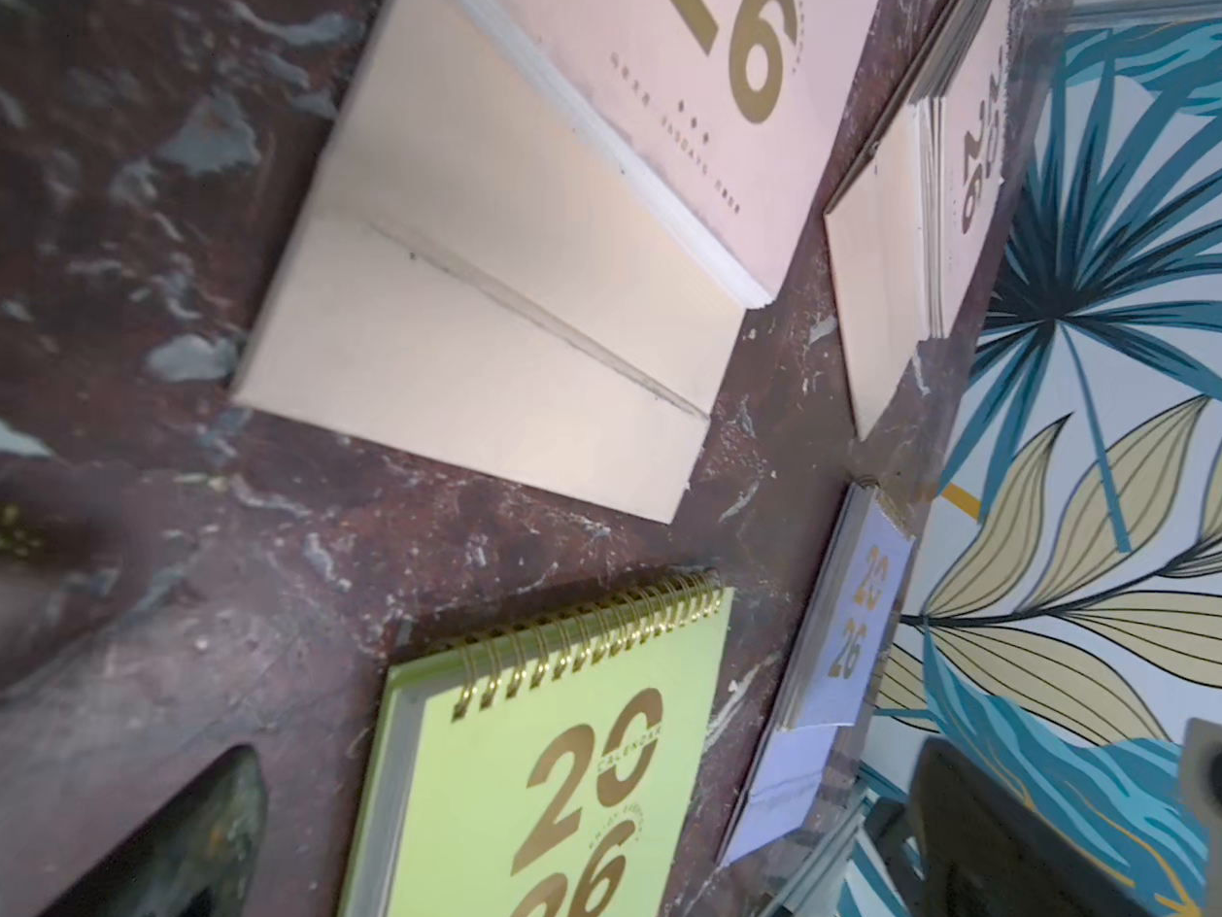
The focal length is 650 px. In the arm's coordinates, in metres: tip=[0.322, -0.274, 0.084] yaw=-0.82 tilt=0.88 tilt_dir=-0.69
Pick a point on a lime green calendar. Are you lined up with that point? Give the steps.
Lime green calendar: pixel (539, 737)
Going straight down, the gripper lands at: (341, 583)
Gap right in the image: about 0.038 m
Gap up in the image: about -0.060 m
Image right, in the arm's axes = (cos(yaw), sin(yaw)) = (cos(-0.82), sin(-0.82)) = (0.682, -0.731)
Image up, in the arm's axes = (-sin(yaw), cos(yaw)) = (0.731, 0.682)
Move = gap right * image right + gap up * image up = 0.038 * (0.682, -0.731) + (-0.060) * (0.731, 0.682) = (-0.018, -0.069) m
Target = tip + move = (0.322, -0.274) + (-0.018, -0.069) = (0.304, -0.343) m
Distance to move = sqrt((-0.018)^2 + (-0.069)^2) = 0.071 m
Lined up (within 0.02 m)? 0.071 >= 0.02, so no
